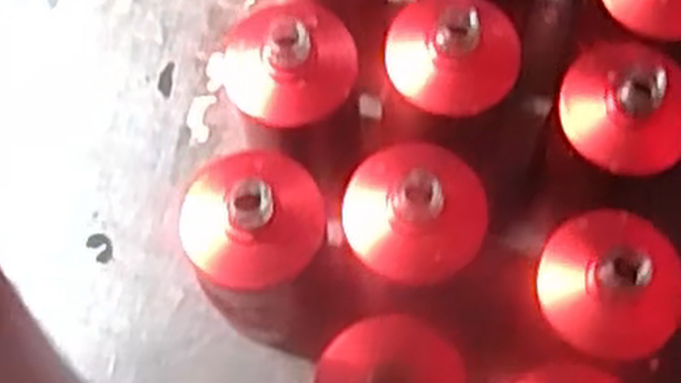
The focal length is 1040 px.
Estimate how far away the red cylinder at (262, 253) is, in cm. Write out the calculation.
Edges: (262, 149), (262, 344)
Actual size ≈ 12.7 cm
Size in the image = 344 − 149 = 195 px
Distance = focal length × actual size ÷ size in the image = 1040 × 12.7 ÷ 195 = 67.7 cm
